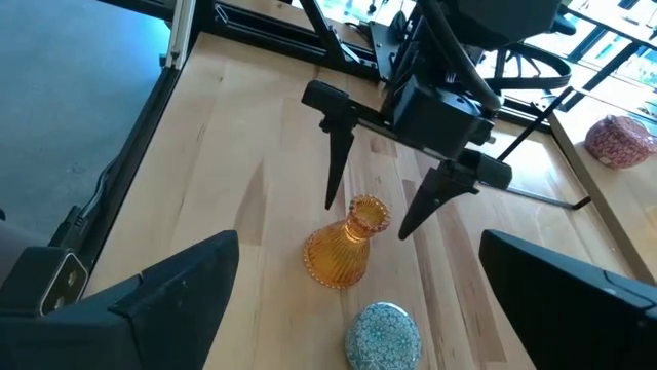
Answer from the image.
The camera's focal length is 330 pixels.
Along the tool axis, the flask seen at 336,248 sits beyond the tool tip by 187 millimeters.
